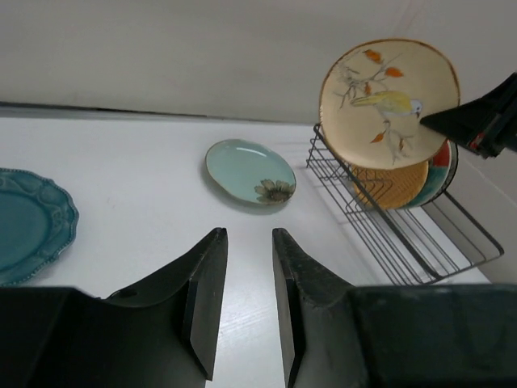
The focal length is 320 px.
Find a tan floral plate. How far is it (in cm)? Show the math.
Position in the image: (388, 82)
Edge pixels: (320, 104), (458, 104)
Span in the image = 458 - 320 = 138 px
Real span: about 19.0 cm
Depth = focal length * real span / span in the image = 320 * 19.0 / 138 = 44.1 cm
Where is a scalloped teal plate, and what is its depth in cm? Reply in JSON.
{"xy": [38, 212], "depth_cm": 44.1}
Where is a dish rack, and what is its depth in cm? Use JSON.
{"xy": [417, 232], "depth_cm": 75.8}
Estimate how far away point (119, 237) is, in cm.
46.8
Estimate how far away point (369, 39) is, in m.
0.848
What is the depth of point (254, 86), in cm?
79.8
